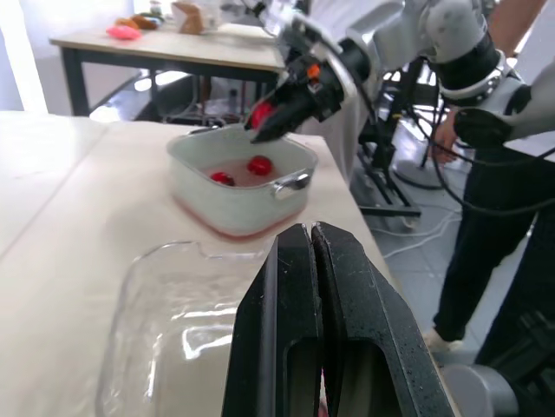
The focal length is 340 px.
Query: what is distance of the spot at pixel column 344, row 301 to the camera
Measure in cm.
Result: 6.1 centimetres
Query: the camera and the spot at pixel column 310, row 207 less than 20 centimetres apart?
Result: No
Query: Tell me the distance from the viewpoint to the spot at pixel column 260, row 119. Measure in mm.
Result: 364 millimetres
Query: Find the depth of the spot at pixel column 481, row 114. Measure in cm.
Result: 35.8 centimetres
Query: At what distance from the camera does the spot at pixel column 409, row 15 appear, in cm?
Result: 31.2 centimetres
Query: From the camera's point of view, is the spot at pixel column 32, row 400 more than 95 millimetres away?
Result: Yes
